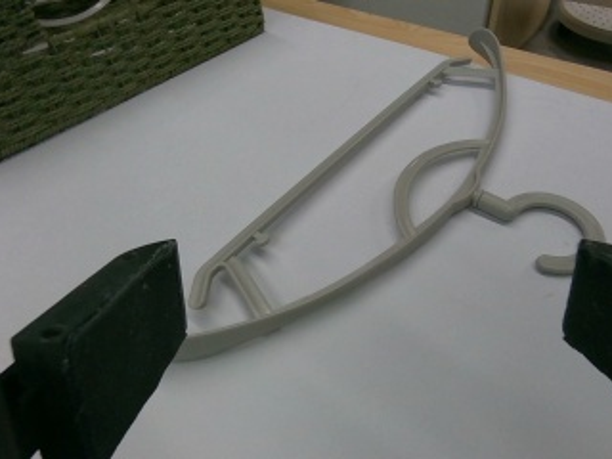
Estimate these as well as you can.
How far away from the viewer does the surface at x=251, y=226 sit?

281 mm

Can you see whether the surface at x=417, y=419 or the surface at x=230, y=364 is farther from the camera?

the surface at x=230, y=364

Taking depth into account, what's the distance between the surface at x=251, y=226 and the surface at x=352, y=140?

115 mm

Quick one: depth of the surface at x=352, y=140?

334 mm

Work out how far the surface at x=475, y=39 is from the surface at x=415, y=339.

332 mm

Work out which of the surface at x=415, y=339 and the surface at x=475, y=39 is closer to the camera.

the surface at x=415, y=339

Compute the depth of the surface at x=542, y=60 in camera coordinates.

415 mm

